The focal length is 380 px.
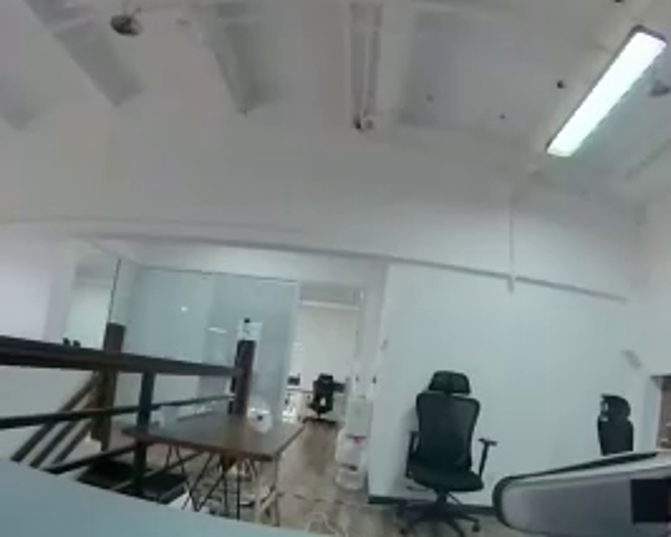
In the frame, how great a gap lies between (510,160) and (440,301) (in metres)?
1.595

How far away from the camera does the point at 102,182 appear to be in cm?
370.0

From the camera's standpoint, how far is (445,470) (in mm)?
2523

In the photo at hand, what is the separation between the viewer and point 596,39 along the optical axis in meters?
2.192

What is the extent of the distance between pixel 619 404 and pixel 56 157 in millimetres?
5762

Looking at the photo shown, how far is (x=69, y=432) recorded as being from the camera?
104.87 inches

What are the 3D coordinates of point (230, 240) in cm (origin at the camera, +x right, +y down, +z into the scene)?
(-94.6, -26.7, 345.2)

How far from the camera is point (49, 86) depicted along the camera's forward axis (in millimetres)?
3555

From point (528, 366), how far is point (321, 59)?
318.3 centimetres

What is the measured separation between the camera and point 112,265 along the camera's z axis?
4.876m

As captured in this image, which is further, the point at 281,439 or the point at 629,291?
the point at 629,291

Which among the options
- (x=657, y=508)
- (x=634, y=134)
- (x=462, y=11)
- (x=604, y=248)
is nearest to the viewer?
(x=657, y=508)

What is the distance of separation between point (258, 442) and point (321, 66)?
3046mm

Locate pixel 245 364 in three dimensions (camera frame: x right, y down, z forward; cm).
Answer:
(-78.5, 81.6, 318.1)

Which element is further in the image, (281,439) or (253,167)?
(253,167)

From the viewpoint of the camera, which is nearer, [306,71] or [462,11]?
[462,11]

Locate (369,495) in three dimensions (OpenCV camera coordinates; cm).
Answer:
(29.4, 192.9, 285.9)

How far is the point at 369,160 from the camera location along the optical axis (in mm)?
3598

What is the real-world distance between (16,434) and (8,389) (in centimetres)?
40.8

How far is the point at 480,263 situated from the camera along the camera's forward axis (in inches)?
128.71

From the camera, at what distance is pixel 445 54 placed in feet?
9.108

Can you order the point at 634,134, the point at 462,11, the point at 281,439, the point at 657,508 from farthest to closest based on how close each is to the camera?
the point at 634,134, the point at 462,11, the point at 281,439, the point at 657,508

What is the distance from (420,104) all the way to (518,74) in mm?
897
